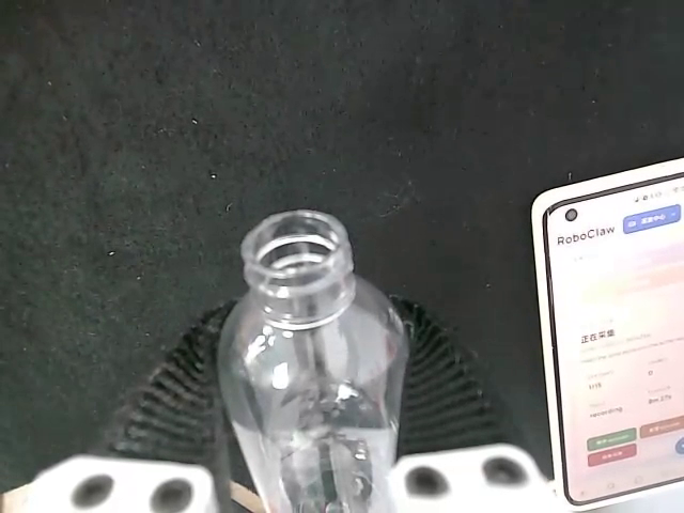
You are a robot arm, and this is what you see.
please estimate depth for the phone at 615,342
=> Roughly 208 mm.
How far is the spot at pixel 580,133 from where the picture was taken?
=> Roughly 184 mm.
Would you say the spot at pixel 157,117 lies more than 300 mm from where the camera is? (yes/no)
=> No.
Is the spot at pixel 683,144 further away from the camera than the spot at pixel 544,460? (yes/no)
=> No.
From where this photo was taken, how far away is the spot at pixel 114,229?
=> Roughly 183 mm.
